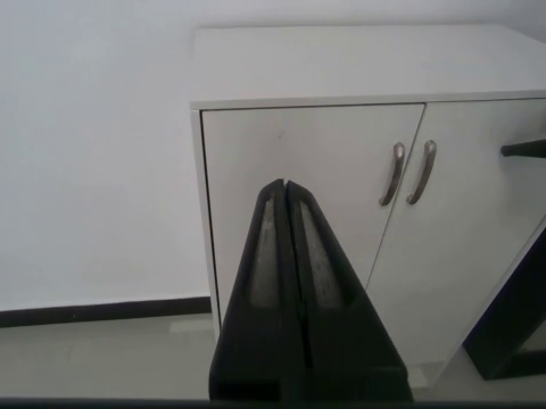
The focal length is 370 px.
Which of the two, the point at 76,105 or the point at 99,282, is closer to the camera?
the point at 76,105

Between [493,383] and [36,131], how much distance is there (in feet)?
3.748

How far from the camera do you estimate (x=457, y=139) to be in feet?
1.421

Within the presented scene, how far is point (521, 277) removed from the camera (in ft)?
2.515

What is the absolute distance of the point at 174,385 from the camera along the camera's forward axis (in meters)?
0.859

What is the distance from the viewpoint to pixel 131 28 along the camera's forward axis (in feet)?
1.808

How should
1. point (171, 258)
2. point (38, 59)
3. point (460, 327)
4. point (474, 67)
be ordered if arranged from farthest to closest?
point (171, 258) → point (460, 327) → point (38, 59) → point (474, 67)

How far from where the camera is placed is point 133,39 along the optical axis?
1.833ft

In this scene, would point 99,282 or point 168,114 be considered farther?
point 99,282

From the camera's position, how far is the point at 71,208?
728mm

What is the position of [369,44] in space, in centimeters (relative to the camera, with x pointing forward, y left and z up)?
(51.0, -12.8, 21.4)

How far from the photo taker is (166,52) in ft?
1.893

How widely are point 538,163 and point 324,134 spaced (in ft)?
0.938

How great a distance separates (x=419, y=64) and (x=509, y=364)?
0.745 metres

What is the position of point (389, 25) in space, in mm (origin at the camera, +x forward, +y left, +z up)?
(598, -182, 281)

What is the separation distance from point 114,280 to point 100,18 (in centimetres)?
58.1

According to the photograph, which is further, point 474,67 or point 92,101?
point 92,101

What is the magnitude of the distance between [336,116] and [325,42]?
0.602 ft

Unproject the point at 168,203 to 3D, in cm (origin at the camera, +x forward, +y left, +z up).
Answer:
(75.6, 21.4, 0.1)

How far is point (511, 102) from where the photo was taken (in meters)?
0.414

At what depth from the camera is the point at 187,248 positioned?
0.842 m

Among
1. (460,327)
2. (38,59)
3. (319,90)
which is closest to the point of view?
(319,90)

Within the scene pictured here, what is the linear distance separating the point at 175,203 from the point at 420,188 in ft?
1.582
